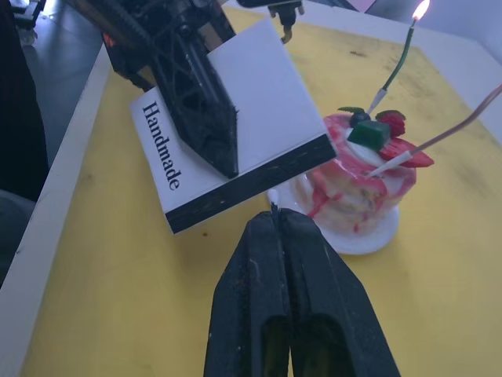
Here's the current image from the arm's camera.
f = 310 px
| the black strip at (316, 152) end-to-end length | 7.5 centimeters |
| the black strip at (316, 152) z distance from camera | 11.6 centimeters |
